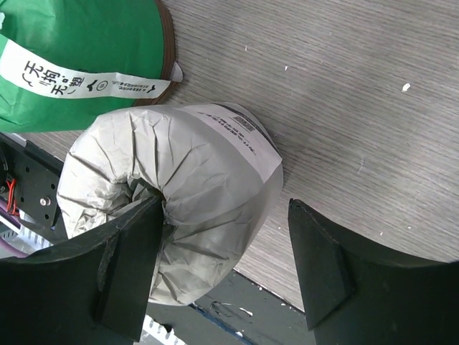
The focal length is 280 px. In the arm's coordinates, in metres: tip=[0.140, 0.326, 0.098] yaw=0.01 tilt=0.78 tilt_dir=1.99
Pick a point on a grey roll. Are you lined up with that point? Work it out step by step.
Grey roll: pixel (179, 208)
Going straight down, the gripper lands at: (225, 206)
Gap right in the picture ≈ -0.008 m
Gap up in the picture ≈ 0.006 m
Picture right, in the arm's axes = (cos(yaw), sin(yaw)) = (cos(0.01), sin(0.01)) = (1.000, 0.010)
Picture up, in the arm's axes = (-sin(yaw), cos(yaw)) = (-0.010, 1.000)
Move = gap right × picture right + gap up × picture up = -0.008 × (1.000, 0.010) + 0.006 × (-0.010, 1.000) = (-0.008, 0.006) m
New position = tip + move = (0.140, 0.326) + (-0.008, 0.006) = (0.132, 0.332) m
Distance to move = √((-0.008)² + 0.006²) = 0.010 m
Lined up (within 0.02 m)? 0.010 < 0.02, so yes
